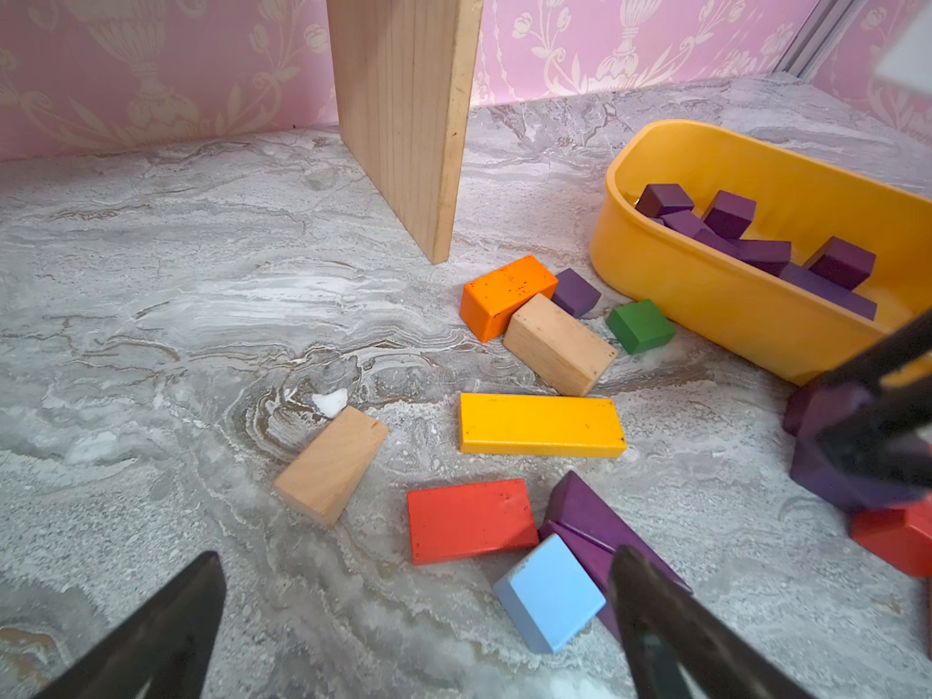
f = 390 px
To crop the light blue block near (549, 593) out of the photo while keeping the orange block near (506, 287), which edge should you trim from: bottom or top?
Bottom
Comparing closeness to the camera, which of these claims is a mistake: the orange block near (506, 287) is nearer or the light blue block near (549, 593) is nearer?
The orange block is nearer
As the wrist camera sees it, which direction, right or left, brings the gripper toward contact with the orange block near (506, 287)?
Right
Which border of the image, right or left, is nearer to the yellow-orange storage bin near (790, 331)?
Right
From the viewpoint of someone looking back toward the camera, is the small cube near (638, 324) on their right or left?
Left
